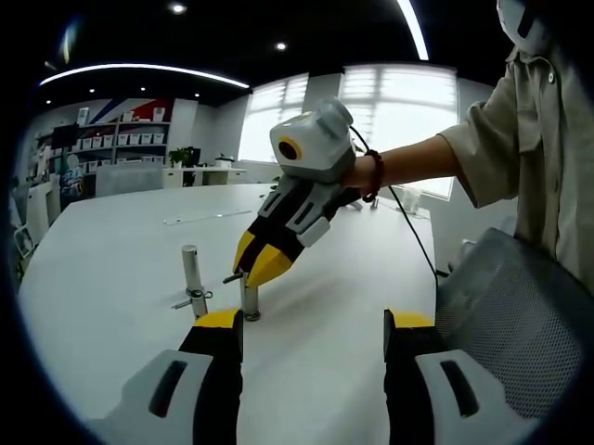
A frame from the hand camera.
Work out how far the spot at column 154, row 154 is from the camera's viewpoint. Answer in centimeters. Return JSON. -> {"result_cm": 351.5}
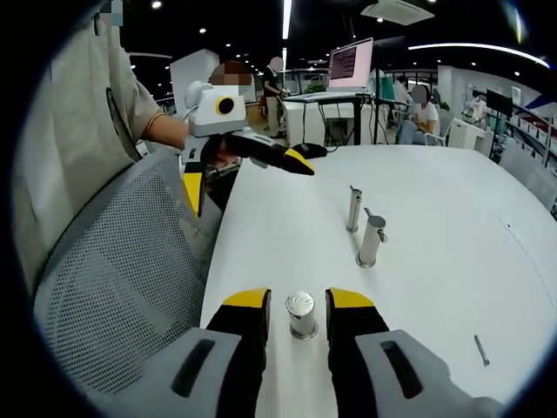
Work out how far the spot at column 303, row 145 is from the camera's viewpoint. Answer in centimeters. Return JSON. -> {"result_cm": 48.5}
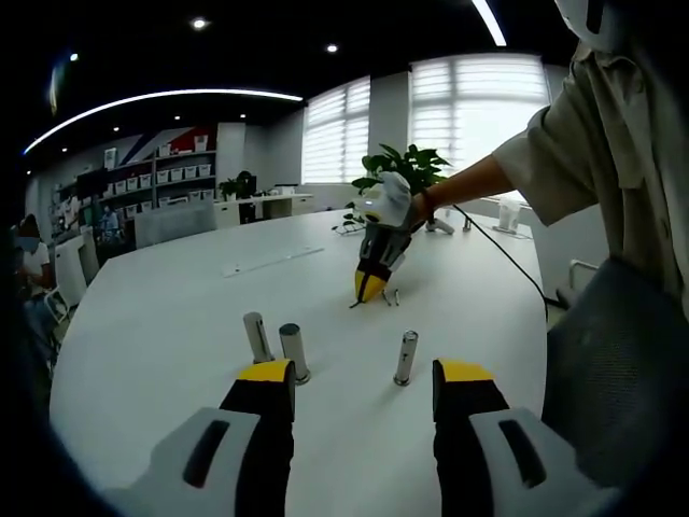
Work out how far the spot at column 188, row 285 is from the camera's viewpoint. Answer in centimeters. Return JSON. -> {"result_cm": 38.4}
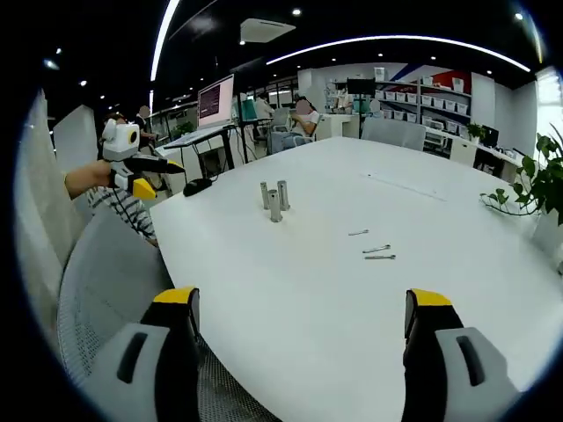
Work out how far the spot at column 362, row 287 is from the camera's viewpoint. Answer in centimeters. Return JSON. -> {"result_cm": 22.8}
